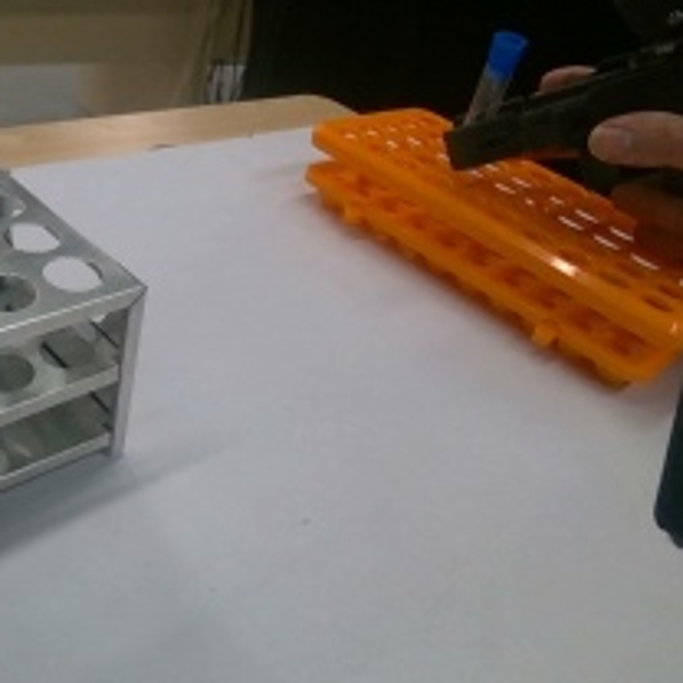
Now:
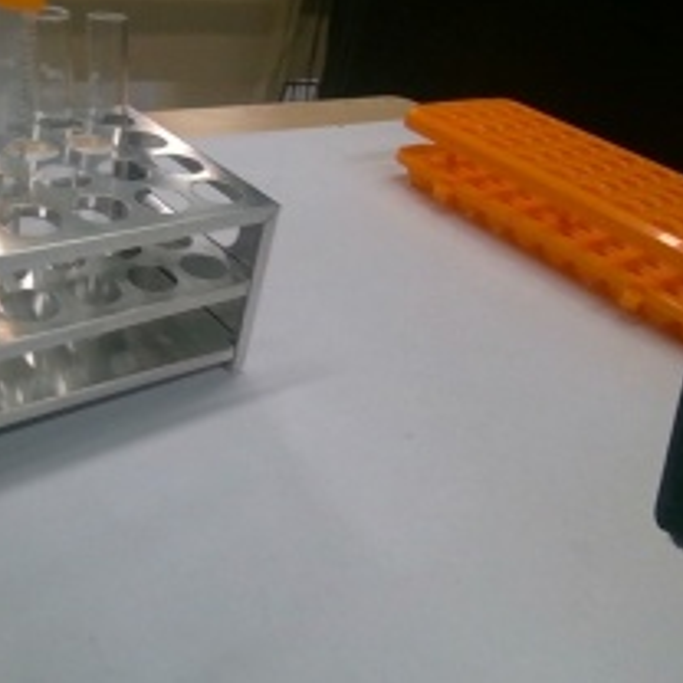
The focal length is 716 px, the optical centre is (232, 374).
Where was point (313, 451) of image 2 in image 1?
[199, 551]
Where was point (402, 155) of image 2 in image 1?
[311, 174]
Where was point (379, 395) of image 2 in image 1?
[275, 471]
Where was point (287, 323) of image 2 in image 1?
[178, 387]
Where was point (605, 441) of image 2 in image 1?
[515, 506]
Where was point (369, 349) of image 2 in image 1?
[267, 413]
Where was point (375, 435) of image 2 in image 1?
[269, 523]
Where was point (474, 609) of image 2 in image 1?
out of view
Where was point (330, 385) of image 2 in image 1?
[221, 463]
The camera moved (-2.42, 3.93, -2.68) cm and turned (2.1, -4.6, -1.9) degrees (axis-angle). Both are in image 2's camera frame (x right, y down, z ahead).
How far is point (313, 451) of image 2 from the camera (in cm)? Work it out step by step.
Match in image 1: (199, 551)
Lens distortion: small
Corrected for the turn = (199, 551) rotated by (-2.1, 4.6, 1.9) degrees = (250, 579)
Parallax in y = 579 - 451 = 128 px
Pixels from centre = 579 - 374 = 205 px
Depth = (focal length * move down - pixels from centre * move ahead) / parallax = (716 * 3.93 - 205 * (-2.68)) / 128 = (2813.88 - (-549.4)) / 128 = 3363.28 / 128 = 26.3 cm
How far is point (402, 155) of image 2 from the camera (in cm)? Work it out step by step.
Match in image 1: (311, 174)
Lens distortion: small
Corrected for the turn = (311, 174) rotated by (-2.1, 4.6, 1.9) degrees = (375, 203)
Parallax in y = 203 - 155 = 48 px
Pixels from centre = 203 - 374 = -171 px
Depth = (focal length * move down - pixels from centre * move ahead) / parallax = (716 * 3.93 - (-171) * (-2.68)) / 48 = (2813.88 - 458.28) / 48 = 2355.6 / 48 = 49.1 cm
